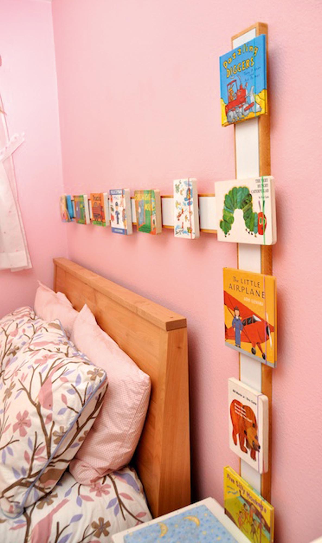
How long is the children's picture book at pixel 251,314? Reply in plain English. close to 0.18 m
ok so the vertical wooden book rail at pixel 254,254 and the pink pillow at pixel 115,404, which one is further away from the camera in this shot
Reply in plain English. The pink pillow is further.
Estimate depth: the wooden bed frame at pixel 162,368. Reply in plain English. 1.47 m or so.
